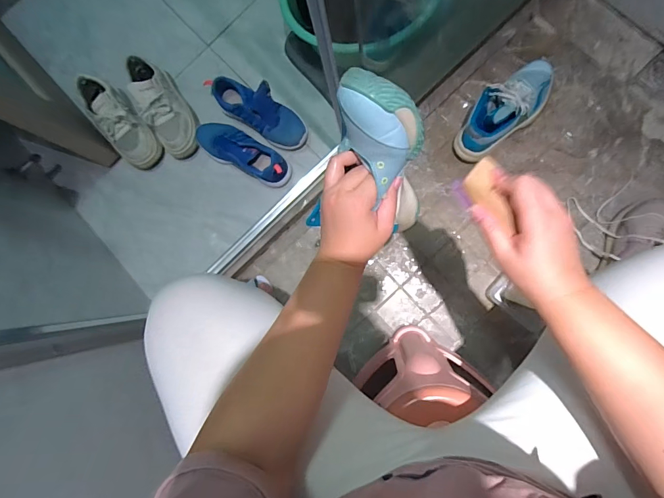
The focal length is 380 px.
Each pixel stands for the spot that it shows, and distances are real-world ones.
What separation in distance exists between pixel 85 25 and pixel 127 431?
115.7cm

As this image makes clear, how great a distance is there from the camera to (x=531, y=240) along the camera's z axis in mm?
364

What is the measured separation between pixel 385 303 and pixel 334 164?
0.582 meters

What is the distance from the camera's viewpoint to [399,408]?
0.571m

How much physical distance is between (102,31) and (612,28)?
1415 millimetres

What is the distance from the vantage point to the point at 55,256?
0.865 metres

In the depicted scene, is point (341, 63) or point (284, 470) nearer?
point (284, 470)

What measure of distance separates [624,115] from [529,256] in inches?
33.20

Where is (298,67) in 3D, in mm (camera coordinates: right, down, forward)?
(-89, -489, 1017)

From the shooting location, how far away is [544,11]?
3.292ft

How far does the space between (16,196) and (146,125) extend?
335 mm

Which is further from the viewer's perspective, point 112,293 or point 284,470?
point 112,293

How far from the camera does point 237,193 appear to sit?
103.3 centimetres

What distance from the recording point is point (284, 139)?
969mm

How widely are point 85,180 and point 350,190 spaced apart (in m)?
1.017

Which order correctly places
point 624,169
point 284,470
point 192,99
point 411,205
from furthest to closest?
point 192,99 > point 624,169 > point 411,205 > point 284,470

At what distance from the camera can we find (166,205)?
3.409ft

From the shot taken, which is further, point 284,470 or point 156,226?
point 156,226

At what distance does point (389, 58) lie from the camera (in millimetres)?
957

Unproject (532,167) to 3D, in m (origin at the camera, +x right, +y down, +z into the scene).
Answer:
(0.492, -0.201, 0.928)

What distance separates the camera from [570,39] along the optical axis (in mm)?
978

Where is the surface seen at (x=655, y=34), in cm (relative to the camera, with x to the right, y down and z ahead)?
(82.4, -54.6, 96.2)

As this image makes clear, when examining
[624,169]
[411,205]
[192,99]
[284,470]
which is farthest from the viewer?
[192,99]
